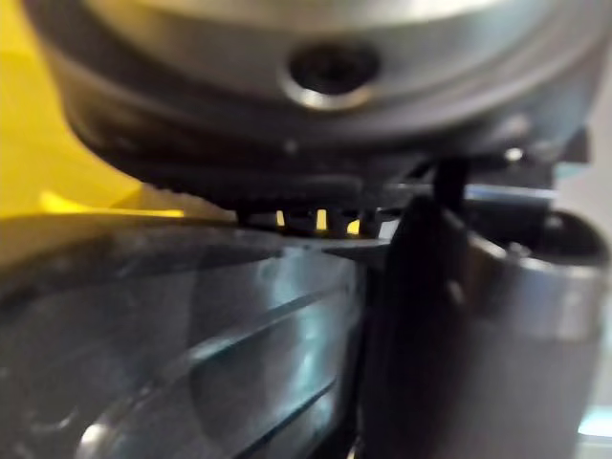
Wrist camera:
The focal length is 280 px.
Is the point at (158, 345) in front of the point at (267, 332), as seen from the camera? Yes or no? yes
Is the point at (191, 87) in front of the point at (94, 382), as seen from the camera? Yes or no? yes
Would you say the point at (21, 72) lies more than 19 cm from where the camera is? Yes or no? no
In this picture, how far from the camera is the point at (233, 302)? 10.7 cm
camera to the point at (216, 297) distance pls 10.2 cm
